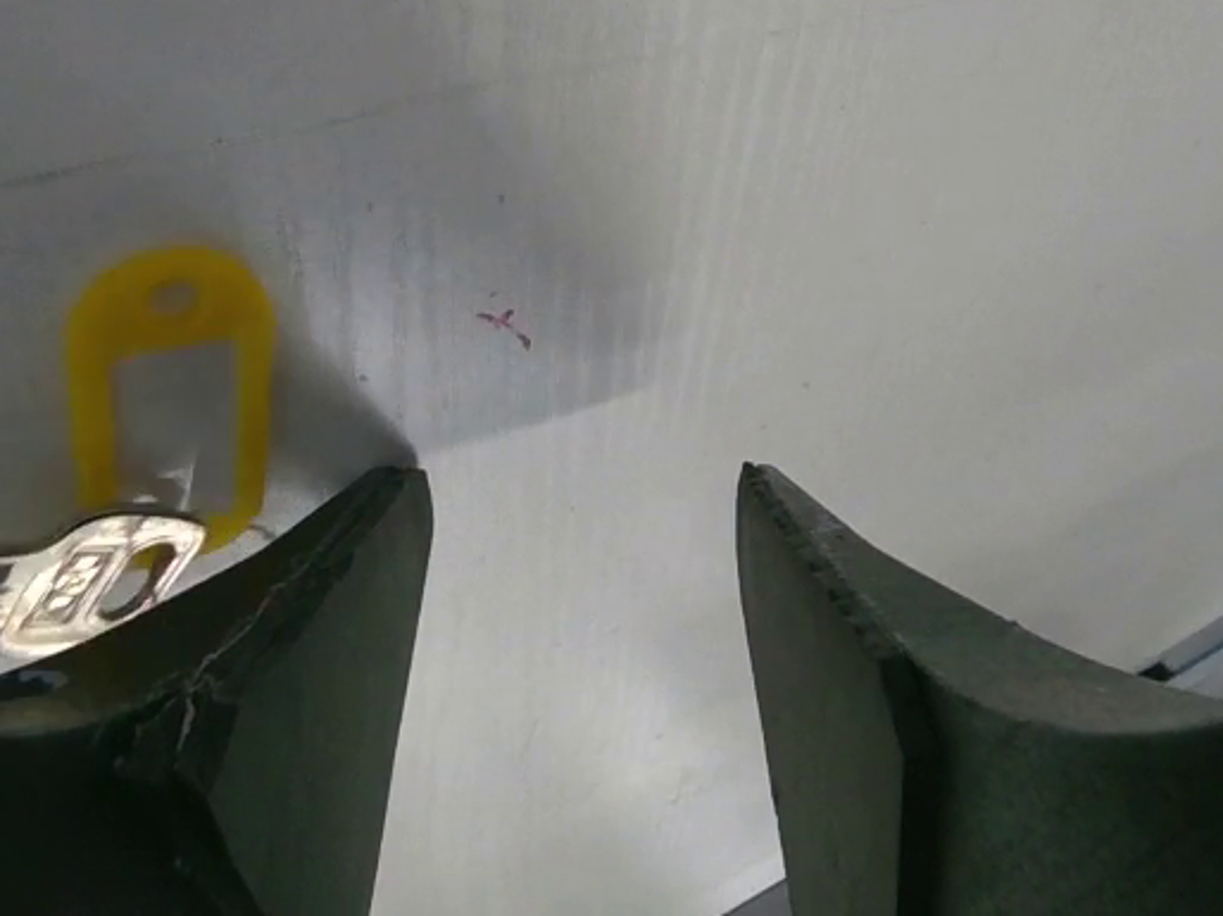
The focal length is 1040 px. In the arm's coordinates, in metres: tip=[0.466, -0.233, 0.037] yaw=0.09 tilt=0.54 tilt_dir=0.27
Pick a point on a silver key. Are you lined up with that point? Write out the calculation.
Silver key: pixel (34, 595)
Where the gripper would land: (530, 419)
Offset right in the picture ≈ -0.071 m
Offset up in the picture ≈ 0.004 m
Picture right, in the arm's axes = (cos(yaw), sin(yaw)) = (cos(0.09), sin(0.09)) = (0.996, 0.090)
Picture up, in the arm's axes = (-sin(yaw), cos(yaw)) = (-0.090, 0.996)
Move = offset right × picture right + offset up × picture up = -0.071 × (0.996, 0.090) + 0.004 × (-0.090, 0.996) = (-0.071, -0.002) m
Goal = tip + move = (0.466, -0.233) + (-0.071, -0.002) = (0.395, -0.235) m
Length of the move = √((-0.071)² + (-0.002)²) = 0.071 m
Lined up (within 0.02 m)? 0.071 ≥ 0.02, so no
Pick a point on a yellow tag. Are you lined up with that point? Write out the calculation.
Yellow tag: pixel (174, 298)
Where the gripper would land: (530, 419)
Offset right in the picture ≈ -0.042 m
Offset up in the picture ≈ 0.043 m
Picture right, in the arm's axes = (cos(yaw), sin(yaw)) = (cos(0.09), sin(0.09)) = (0.996, 0.090)
Picture up, in the arm's axes = (-sin(yaw), cos(yaw)) = (-0.090, 0.996)
Move = offset right × picture right + offset up × picture up = -0.042 × (0.996, 0.090) + 0.043 × (-0.090, 0.996) = (-0.046, 0.039) m
Goal = tip + move = (0.466, -0.233) + (-0.046, 0.039) = (0.420, -0.194) m
Length of the move = √((-0.046)² + 0.039²) = 0.060 m
Lined up (within 0.02 m)? 0.060 ≥ 0.02, so no
